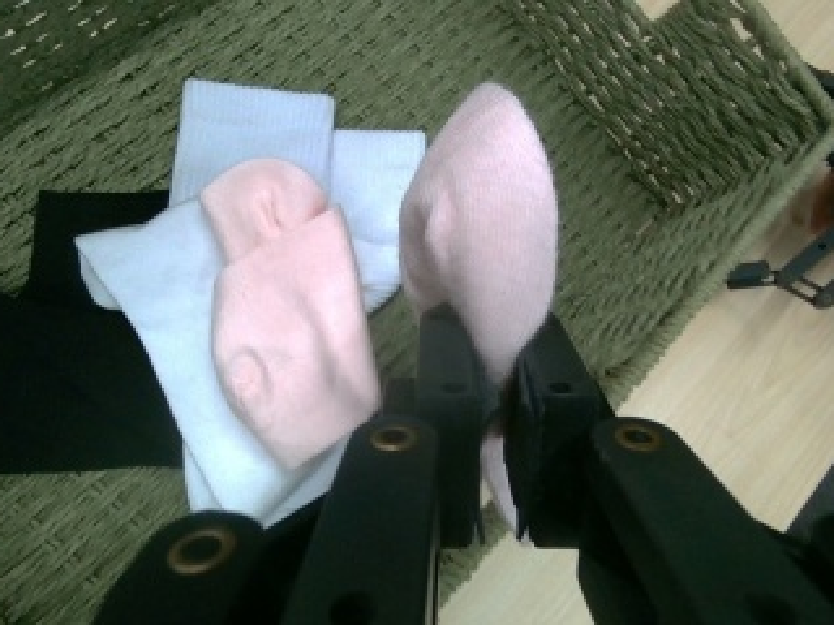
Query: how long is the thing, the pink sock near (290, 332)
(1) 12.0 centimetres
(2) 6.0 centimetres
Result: (1)
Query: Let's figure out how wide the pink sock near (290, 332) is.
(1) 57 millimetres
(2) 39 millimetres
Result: (1)
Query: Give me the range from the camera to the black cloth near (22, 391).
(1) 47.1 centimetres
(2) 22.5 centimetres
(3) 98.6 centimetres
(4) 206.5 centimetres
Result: (2)
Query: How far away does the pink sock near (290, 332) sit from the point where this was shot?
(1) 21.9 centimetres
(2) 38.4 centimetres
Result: (1)
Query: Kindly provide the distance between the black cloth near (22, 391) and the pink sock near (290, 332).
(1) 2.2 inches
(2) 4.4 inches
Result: (2)
